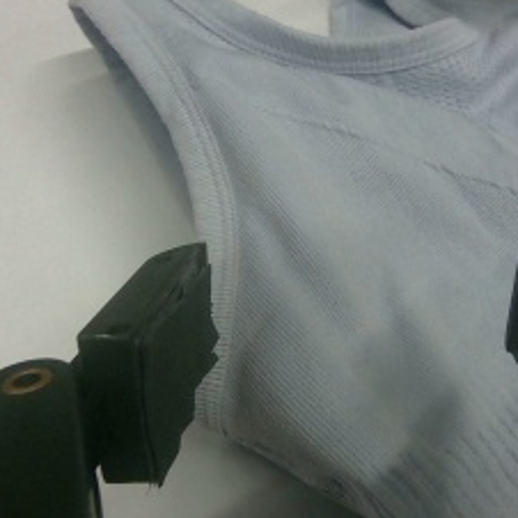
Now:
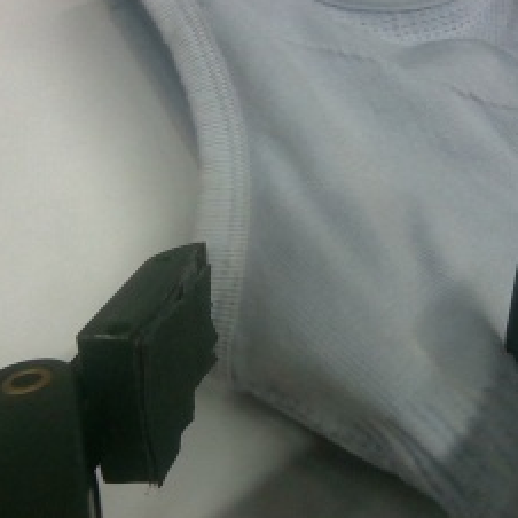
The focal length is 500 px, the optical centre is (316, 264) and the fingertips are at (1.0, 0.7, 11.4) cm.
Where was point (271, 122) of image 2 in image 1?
[259, 197]
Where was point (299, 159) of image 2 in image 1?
[284, 223]
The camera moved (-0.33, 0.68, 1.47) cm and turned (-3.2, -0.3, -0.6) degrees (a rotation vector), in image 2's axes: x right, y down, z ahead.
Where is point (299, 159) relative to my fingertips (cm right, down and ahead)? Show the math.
Match in image 1: (284, 223)
Lens distortion: small
Corrected for the turn = (284, 223) rotated by (3.2, 0.3, 0.6) degrees = (287, 194)
Disparity in y = 194 - 159 = 35 px
Pixels from centre = 194 - 264 = -70 px
Depth = (focal length × move down - pixels from centre × move ahead) / disparity = (500 × 0.68 - (-70) × 1.47) / 35 = (340 - (-102.9)) / 35 = 442.9 / 35 = 12.7 cm
Right of the camera = (x - centre x) × depth / focal length = (299 - 316) × 12.7 / 500 = -0.4 cm
Down from the camera = (y - centre y) × depth / focal length = (159 - 264) × 12.7 / 500 = -2.7 cm
From the fingertips = (right, down, depth) - fingertips = (-0.4, -2.7, 12.7) - (1.0, 0.7, 11.4) = (-1.4, -3.4, 1.3) cm
Between the fingers? no
